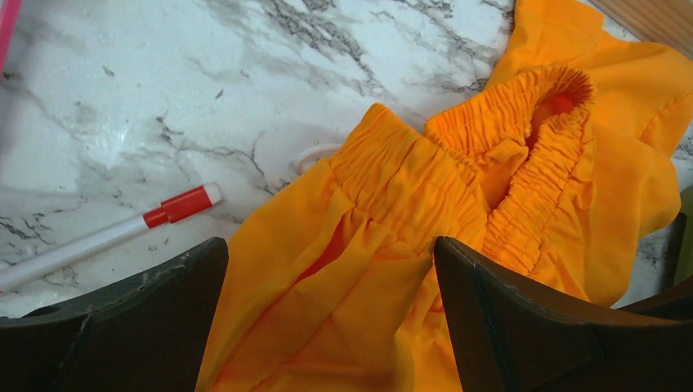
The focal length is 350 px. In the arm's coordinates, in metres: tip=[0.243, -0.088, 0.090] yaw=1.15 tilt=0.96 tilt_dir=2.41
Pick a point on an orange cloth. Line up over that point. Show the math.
Orange cloth: at (533, 175)
Spot straight below the gripper: (324, 242)
Error right in the image ≈ 0.162 m
Error up in the image ≈ 0.039 m
Image right, in the arm's axes = (cos(yaw), sin(yaw)) = (cos(1.15), sin(1.15)) = (0.408, 0.913)
Image up, in the arm's axes = (-sin(yaw), cos(yaw)) = (-0.913, 0.408)
Move = error right * image right + error up * image up = 0.162 * (0.408, 0.913) + 0.039 * (-0.913, 0.408) = (0.030, 0.164) m
New position = tip + move = (0.243, -0.088) + (0.030, 0.164) = (0.273, 0.076) m
Distance to move = sqrt(0.030^2 + 0.164^2) = 0.167 m
Already lined up (within 0.02 m)? 0.167 >= 0.02, so no
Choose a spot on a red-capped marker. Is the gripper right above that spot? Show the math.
Red-capped marker: at (200, 198)
Spot straight below the gripper: (324, 242)
Error right in the image ≈ -0.050 m
Error up in the image ≈ 0.021 m
Image right, in the arm's axes = (cos(yaw), sin(yaw)) = (cos(1.15), sin(1.15)) = (0.408, 0.913)
Image up, in the arm's axes = (-sin(yaw), cos(yaw)) = (-0.913, 0.408)
Move = error right * image right + error up * image up = -0.050 * (0.408, 0.913) + 0.021 * (-0.913, 0.408) = (-0.040, -0.037) m
New position = tip + move = (0.243, -0.088) + (-0.040, -0.037) = (0.203, -0.125) m
Distance to move = sqrt((-0.040)^2 + (-0.037)^2) = 0.054 m
Lined up (within 0.02 m)? 0.054 >= 0.02, so no
